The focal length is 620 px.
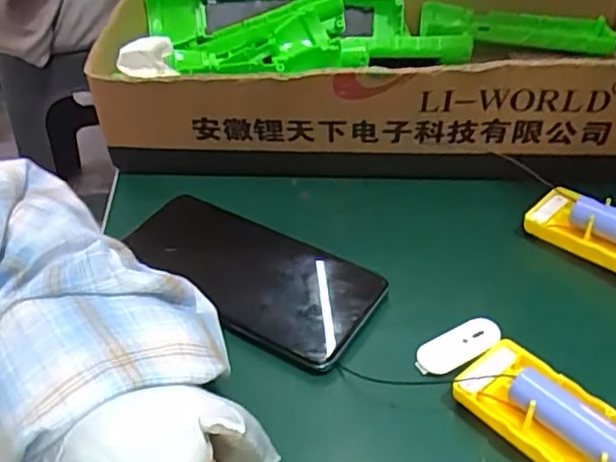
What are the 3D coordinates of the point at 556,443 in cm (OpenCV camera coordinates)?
(11.0, 9.4, 27.6)

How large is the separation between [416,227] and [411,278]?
52 millimetres

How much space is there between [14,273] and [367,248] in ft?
0.703

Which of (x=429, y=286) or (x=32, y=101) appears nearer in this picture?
(x=429, y=286)

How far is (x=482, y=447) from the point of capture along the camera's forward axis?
0.292 meters

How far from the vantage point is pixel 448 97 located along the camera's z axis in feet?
1.276

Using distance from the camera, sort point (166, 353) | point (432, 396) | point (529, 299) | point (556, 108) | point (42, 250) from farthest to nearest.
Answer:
point (556, 108) > point (529, 299) > point (432, 396) > point (42, 250) > point (166, 353)

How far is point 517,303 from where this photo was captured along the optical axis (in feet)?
1.163

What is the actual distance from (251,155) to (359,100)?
8.8 cm

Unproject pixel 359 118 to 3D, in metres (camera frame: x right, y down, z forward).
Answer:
(0.033, -0.073, 0.403)

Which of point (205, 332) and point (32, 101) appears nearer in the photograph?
point (205, 332)

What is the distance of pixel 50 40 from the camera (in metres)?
1.033

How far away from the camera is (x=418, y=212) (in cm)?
42.2

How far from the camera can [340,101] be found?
39.2 centimetres

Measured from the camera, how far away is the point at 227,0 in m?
0.515

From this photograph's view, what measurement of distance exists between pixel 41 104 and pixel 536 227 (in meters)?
1.024

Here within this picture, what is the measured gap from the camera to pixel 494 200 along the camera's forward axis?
0.423 meters

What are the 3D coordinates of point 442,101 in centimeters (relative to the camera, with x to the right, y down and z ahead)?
(8.4, -8.2, 39.2)

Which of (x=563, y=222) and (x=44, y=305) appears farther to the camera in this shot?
(x=563, y=222)

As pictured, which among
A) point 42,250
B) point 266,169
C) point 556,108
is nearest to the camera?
point 42,250

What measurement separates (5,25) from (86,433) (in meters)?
0.964

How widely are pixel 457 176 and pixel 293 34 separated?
164mm

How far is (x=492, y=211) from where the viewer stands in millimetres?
416
